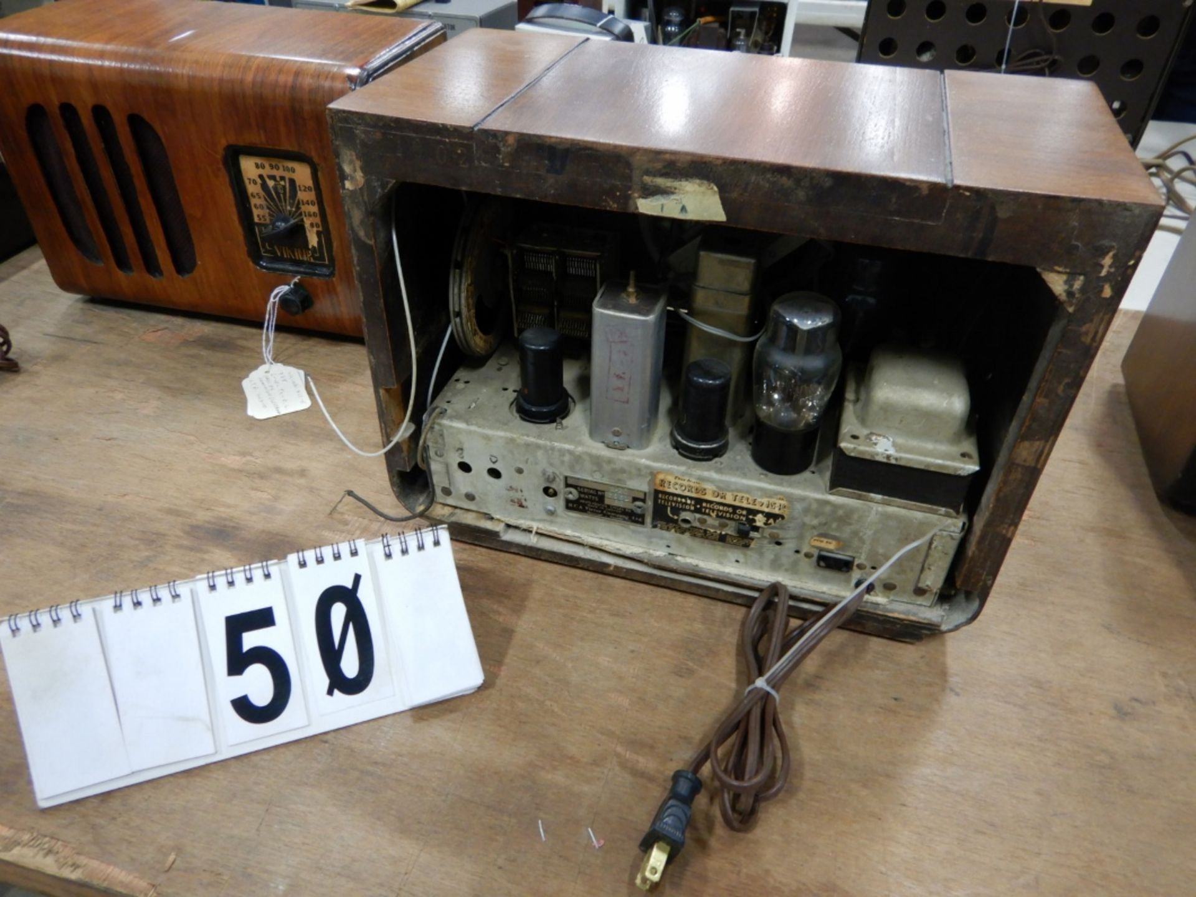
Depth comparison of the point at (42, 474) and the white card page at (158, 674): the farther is the point at (42, 474).
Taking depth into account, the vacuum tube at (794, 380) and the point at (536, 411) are 155 millimeters apart.
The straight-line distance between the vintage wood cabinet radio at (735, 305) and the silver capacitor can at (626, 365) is 71 millimeters.
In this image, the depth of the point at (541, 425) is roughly 656 millimeters.
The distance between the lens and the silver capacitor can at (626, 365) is 614 millimeters.
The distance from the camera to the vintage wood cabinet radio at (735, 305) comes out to 618 millimeters.
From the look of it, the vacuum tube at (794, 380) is 597 millimeters from the camera.
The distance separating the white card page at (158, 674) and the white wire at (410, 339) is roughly 227 millimeters.
